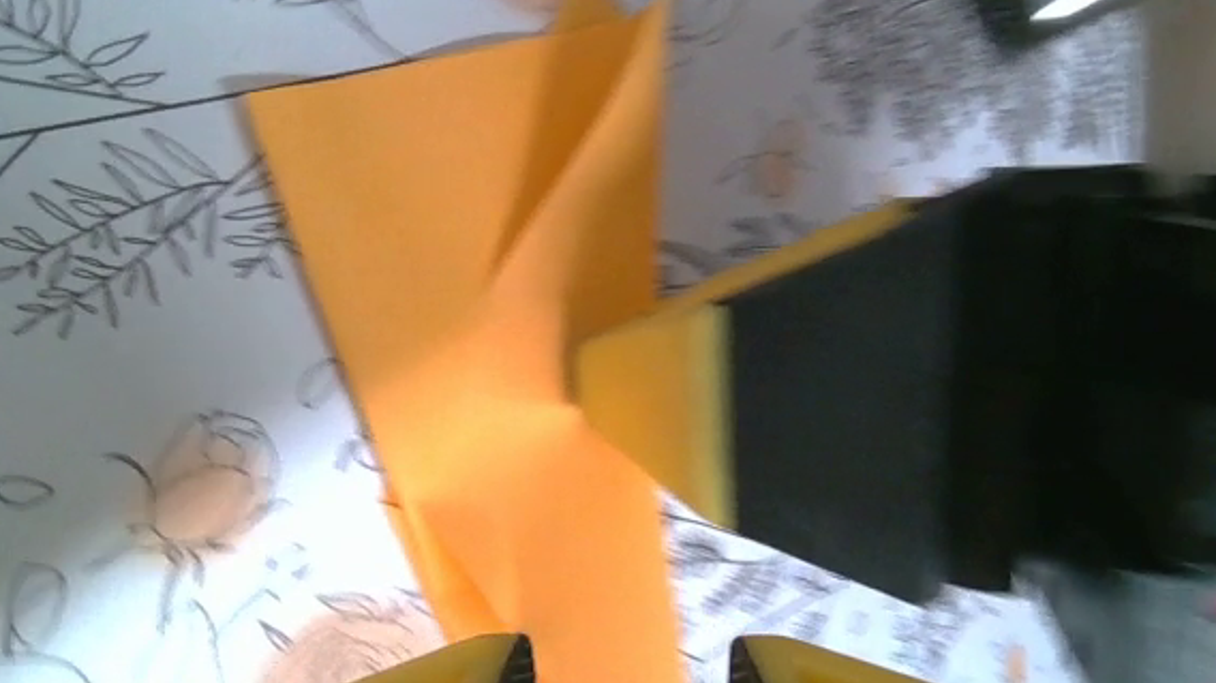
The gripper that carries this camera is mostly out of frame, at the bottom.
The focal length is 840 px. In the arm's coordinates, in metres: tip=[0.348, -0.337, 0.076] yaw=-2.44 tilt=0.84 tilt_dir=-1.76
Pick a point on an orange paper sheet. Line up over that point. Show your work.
Orange paper sheet: pixel (469, 193)
Where the gripper would land: (407, 591)
Offset right in the picture: about 0.010 m
Offset up in the picture: about 0.066 m
Picture right, in the arm's axes = (cos(yaw), sin(yaw)) = (cos(-2.44), sin(-2.44)) = (-0.764, -0.645)
Picture up, in the arm's axes = (-sin(yaw), cos(yaw)) = (0.645, -0.764)
Move = offset right * picture right + offset up * picture up = 0.010 * (-0.764, -0.645) + 0.066 * (0.645, -0.764) = (0.035, -0.057) m
New position = tip + move = (0.348, -0.337) + (0.035, -0.057) = (0.383, -0.394) m
Distance to move = sqrt(0.035^2 + (-0.057)^2) = 0.067 m
Lined up before the move (within 0.02 m)? 0.067 >= 0.02, so no
